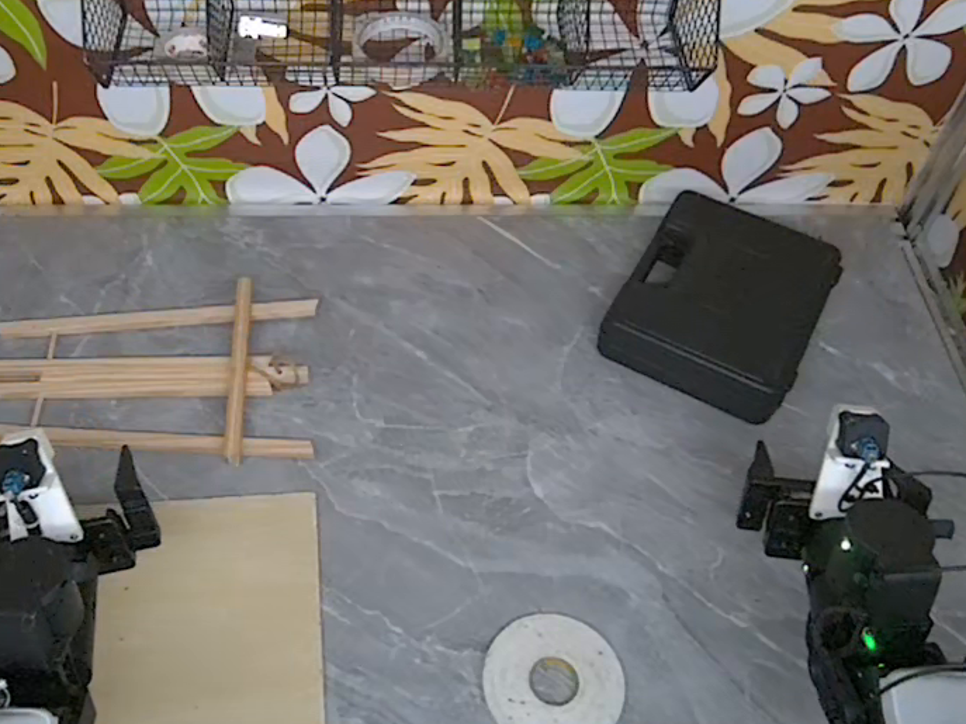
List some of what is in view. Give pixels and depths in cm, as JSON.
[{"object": "black plastic case", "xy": [719, 284], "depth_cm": 109.6}]
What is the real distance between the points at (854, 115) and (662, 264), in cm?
28.0
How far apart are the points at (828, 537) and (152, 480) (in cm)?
60.4
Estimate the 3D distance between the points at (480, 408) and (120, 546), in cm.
40.8
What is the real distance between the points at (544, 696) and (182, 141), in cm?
72.2
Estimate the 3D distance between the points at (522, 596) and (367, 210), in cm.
53.1
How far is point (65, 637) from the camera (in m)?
0.702
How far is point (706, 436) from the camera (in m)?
1.045
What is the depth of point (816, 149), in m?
1.204
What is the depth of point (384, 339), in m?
1.120
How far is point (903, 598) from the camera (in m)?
0.680
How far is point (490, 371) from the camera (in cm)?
109.5
